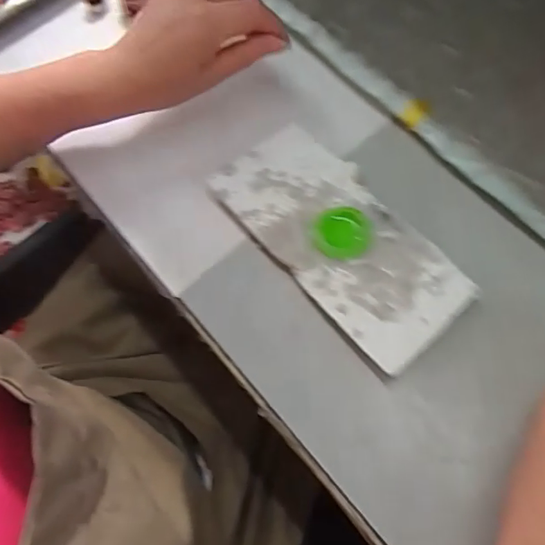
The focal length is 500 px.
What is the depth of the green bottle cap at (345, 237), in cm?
34.4
